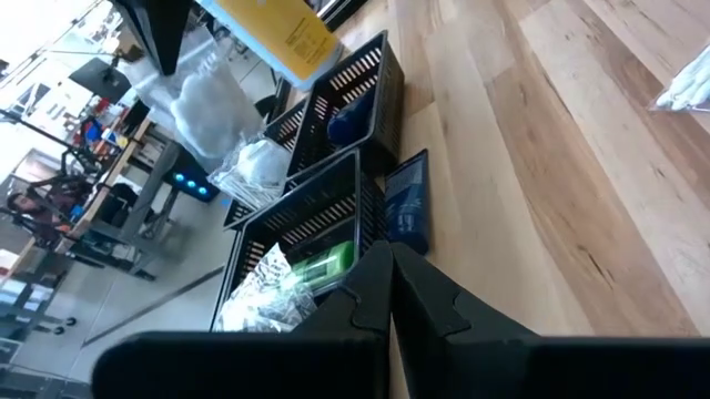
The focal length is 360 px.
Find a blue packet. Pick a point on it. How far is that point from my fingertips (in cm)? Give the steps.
Where the fingertips would meet: pixel (391, 265), depth: about 11.0 cm
Blue packet: pixel (405, 202), depth: about 26.6 cm
Ahead = object depth - fingertip depth = 26.6 - 11.0 = 15.6 cm
Right of the fingertips: about 2.5 cm
Down from the fingertips: about -1.9 cm
Total distance = sqrt(ahead^2 + right^2 + down^2) = sqrt(15.6^2 + 2.5^2 + (-1.9)^2) = 15.9 cm
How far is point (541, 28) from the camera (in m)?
0.29
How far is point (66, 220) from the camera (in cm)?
324.2
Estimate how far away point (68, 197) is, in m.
3.34
